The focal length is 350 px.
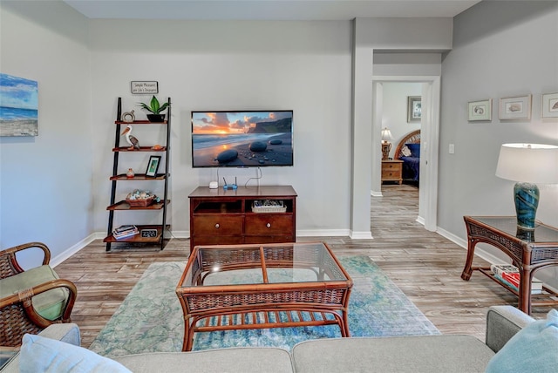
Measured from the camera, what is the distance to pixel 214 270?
2.43 meters

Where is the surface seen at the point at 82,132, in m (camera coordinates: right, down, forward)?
(-2.23, -0.62, 4.01)

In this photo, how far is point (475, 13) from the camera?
12.2ft

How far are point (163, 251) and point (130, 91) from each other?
1924 mm

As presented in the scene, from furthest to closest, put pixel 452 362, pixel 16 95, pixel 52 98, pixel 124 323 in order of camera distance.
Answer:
pixel 52 98 > pixel 16 95 > pixel 124 323 > pixel 452 362

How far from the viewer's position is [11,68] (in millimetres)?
2846

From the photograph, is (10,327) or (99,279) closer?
(10,327)

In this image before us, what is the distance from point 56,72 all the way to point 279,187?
2573 mm

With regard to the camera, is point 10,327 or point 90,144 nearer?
point 10,327

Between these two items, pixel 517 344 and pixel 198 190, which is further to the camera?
pixel 198 190

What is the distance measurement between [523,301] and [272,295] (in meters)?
1.75

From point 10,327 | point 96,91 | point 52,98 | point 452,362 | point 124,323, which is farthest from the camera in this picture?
point 96,91

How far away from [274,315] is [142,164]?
8.89ft

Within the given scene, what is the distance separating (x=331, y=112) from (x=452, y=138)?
146 cm

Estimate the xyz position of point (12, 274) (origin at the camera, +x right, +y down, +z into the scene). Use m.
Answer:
(-1.69, 0.56, 2.24)

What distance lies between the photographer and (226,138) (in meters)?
4.06

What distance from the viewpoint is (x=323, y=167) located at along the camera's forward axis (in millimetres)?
4422

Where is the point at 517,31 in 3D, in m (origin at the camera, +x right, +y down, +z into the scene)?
(2.13, -1.38, 3.15)

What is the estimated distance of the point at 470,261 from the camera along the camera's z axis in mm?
3025

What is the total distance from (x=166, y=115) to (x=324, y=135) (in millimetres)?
1930

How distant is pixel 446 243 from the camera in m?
4.15

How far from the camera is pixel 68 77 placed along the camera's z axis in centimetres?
369

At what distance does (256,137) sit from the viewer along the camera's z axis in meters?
4.09
